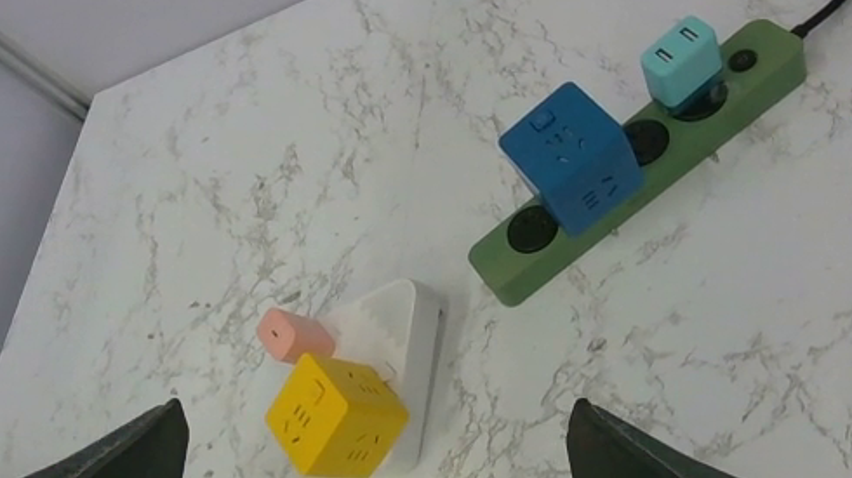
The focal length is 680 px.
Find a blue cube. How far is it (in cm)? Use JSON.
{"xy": [569, 150], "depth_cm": 40.3}
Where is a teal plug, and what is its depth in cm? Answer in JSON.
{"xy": [682, 65], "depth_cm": 40.4}
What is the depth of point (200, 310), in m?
0.673
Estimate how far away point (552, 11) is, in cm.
58.2
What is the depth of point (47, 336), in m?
0.809
